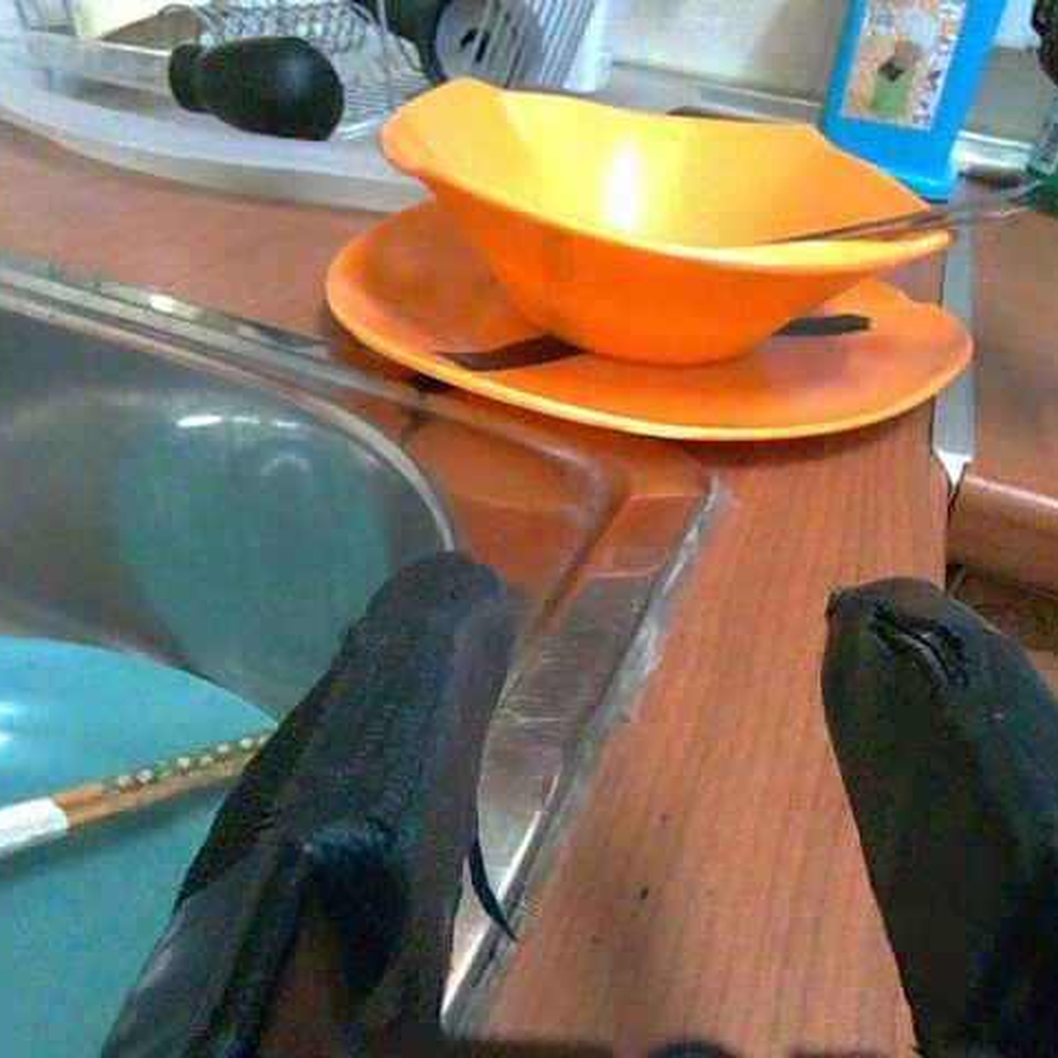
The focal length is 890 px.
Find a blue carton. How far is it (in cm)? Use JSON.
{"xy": [911, 87], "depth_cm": 57.3}
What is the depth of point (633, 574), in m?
0.211
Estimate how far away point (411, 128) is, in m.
0.292
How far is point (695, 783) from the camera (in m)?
0.172
